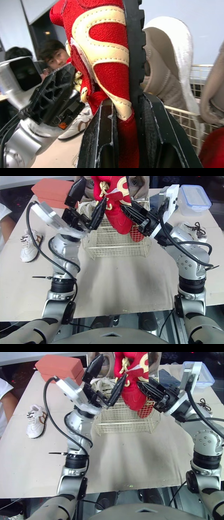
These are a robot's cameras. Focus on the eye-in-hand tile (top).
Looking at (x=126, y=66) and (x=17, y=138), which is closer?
(x=126, y=66)

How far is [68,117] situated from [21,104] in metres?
0.064

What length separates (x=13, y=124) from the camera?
211mm

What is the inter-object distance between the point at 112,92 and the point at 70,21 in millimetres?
47

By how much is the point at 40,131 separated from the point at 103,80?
0.497ft

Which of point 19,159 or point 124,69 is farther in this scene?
point 19,159

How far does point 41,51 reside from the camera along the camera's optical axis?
96.2 cm

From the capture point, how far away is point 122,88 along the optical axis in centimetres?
7.8

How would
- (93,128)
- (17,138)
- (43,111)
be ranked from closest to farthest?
(93,128)
(43,111)
(17,138)

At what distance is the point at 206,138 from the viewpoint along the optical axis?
0.427 ft

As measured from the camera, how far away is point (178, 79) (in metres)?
0.209

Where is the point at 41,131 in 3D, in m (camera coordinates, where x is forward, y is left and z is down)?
(0.185, 0.090, 0.061)

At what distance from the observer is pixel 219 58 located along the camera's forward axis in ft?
0.442

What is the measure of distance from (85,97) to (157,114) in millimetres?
57

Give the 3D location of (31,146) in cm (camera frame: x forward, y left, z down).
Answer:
(20.3, 11.3, 8.9)

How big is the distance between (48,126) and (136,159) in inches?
5.23

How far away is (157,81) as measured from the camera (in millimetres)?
205

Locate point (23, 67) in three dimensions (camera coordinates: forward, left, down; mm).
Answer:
(185, 113, -21)

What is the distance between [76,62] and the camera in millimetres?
93

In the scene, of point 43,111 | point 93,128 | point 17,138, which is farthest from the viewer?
point 17,138

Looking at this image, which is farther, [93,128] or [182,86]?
[182,86]

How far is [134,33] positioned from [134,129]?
5.4cm

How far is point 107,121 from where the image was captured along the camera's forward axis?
68 millimetres
